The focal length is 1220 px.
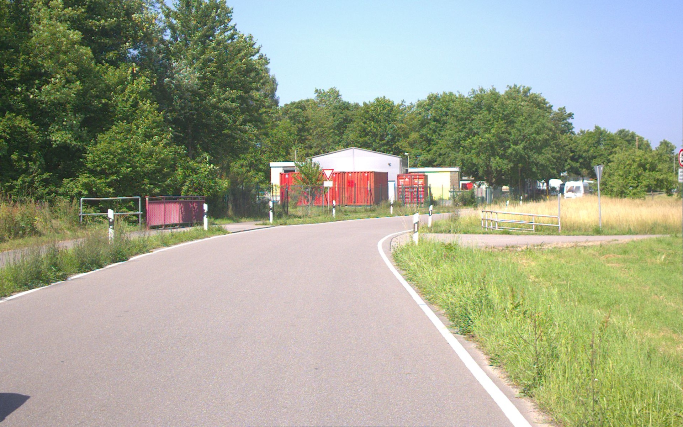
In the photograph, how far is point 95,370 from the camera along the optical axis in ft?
33.6

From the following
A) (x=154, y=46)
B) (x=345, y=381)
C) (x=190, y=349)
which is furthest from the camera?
(x=154, y=46)

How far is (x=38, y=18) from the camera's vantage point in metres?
52.6

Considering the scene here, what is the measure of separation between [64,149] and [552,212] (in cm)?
1927

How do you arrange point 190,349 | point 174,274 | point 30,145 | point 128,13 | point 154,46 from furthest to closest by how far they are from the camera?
point 154,46
point 128,13
point 30,145
point 174,274
point 190,349

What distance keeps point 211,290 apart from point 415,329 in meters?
5.83

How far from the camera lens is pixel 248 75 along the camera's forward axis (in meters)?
62.4

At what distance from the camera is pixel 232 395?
903 centimetres

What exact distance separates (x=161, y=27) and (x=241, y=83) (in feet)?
20.1

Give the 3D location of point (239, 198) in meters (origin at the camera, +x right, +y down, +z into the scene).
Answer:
(-5.47, -0.57, 66.71)

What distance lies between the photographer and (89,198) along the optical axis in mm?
46483

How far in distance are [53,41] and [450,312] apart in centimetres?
3422

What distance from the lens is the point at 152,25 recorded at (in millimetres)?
56352

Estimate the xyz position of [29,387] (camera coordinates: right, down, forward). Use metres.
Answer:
(-2.38, 1.36, 9.38)

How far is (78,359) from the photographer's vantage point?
11.0 m

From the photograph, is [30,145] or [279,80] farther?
[279,80]

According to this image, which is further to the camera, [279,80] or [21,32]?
[279,80]

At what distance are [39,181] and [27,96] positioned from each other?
3451mm

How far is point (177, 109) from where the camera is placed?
58224mm

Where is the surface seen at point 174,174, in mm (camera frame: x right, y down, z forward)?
(-6528, -1354, 48279)

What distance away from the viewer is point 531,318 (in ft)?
40.3

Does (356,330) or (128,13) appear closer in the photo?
(356,330)

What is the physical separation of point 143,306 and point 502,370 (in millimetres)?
6625
